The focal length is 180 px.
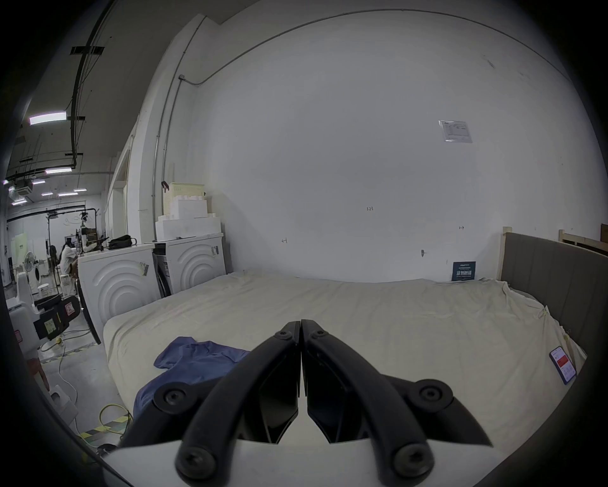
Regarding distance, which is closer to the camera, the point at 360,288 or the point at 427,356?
the point at 427,356

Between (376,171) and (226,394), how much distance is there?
121.7 centimetres

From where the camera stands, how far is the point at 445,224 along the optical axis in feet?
2.910

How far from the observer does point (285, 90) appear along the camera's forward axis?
1.191 meters

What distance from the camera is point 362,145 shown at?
103.9 centimetres

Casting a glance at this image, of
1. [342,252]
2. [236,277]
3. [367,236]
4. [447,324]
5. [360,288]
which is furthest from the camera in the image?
[236,277]

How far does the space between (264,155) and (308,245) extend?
83.4cm

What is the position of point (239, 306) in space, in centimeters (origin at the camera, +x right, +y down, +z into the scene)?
(-31.9, 30.8, 81.9)

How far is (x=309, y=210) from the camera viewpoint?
1267 mm

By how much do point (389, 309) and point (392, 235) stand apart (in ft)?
1.722

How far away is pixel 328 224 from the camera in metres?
1.219

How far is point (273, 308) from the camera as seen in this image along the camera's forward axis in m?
0.805

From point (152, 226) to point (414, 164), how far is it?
2.502 m

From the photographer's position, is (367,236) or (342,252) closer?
(367,236)

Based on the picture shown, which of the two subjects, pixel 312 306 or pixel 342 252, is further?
pixel 342 252

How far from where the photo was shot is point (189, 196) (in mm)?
1256

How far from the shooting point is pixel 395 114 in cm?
89.8

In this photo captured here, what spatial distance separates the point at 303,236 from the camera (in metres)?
1.311

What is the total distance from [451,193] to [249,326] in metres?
1.310

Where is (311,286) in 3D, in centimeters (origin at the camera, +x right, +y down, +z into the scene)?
(4.1, 25.6, 107.3)

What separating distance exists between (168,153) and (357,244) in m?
2.362

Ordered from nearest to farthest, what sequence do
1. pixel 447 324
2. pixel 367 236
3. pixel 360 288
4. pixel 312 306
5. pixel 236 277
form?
pixel 447 324 < pixel 312 306 < pixel 360 288 < pixel 367 236 < pixel 236 277

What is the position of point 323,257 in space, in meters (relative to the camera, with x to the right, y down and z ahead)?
(0.135, 0.096, 1.264)
